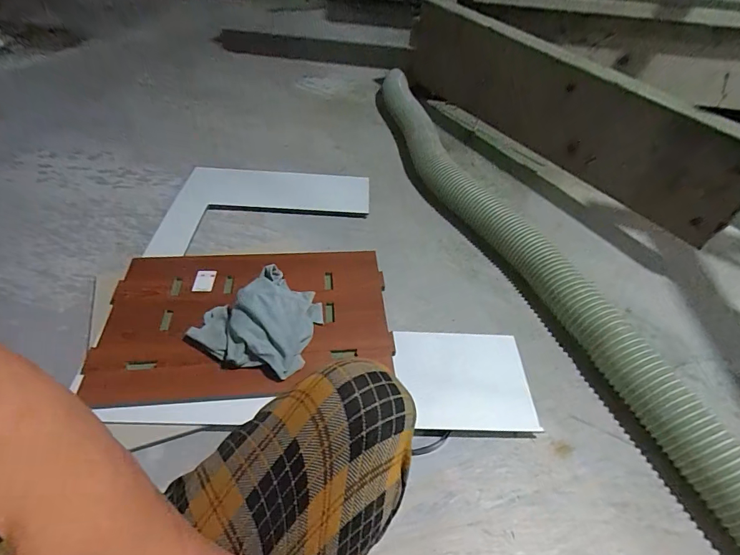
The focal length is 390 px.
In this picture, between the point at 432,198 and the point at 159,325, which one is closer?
the point at 159,325

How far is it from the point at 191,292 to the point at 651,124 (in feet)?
3.434

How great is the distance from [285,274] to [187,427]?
344 mm

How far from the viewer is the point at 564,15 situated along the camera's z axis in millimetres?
1122

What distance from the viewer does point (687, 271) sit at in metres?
0.929

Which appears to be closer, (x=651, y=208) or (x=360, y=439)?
(x=360, y=439)

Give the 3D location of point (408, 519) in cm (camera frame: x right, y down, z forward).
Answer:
(6.1, 38.0, 62.1)

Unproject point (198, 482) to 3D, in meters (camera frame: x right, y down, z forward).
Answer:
(-0.140, 0.168, 0.323)

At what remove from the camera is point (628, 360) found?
0.759 metres

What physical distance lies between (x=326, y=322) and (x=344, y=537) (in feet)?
1.702

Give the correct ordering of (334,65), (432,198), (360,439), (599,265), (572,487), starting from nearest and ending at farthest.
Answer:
(360,439) < (572,487) < (599,265) < (432,198) < (334,65)

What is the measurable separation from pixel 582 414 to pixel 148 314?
0.848 metres

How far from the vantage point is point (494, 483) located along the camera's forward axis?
659 millimetres

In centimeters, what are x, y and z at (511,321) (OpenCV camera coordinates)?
(31.1, 9.7, 86.6)

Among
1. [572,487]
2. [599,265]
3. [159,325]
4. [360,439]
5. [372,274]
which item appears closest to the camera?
[360,439]

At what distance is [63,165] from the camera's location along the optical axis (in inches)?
40.61

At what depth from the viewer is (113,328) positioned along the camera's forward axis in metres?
0.744

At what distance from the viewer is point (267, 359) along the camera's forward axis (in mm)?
697

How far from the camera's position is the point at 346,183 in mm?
1102

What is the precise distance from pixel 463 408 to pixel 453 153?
0.825 metres

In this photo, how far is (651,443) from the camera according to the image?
71.2cm

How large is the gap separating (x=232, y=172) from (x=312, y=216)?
10.16 inches

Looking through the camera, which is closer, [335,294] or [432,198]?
[335,294]
